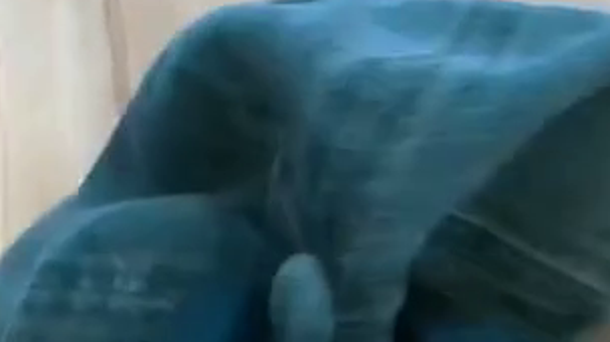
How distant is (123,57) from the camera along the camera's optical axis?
305 millimetres

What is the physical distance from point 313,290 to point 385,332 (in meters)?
0.011

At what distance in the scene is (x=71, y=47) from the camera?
32.9 centimetres

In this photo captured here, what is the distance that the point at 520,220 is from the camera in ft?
0.355

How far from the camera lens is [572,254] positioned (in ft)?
0.368

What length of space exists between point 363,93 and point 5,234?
0.263 meters

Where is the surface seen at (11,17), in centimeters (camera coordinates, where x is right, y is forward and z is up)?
(-17.3, 37.1, 9.1)

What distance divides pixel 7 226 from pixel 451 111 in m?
0.272

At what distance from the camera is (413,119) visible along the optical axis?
9.6 centimetres

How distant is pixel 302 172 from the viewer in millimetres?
102

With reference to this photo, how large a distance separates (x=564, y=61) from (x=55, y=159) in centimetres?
26.0

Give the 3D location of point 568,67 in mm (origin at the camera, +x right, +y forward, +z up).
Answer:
(39, 100, 15)

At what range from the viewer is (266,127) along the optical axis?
0.112 meters

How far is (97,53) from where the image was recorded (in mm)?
317

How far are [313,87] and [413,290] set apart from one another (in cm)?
3.5

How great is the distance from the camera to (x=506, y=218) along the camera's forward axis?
107mm

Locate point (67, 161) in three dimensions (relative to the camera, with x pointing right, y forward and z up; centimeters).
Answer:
(-11.2, 30.1, 0.4)
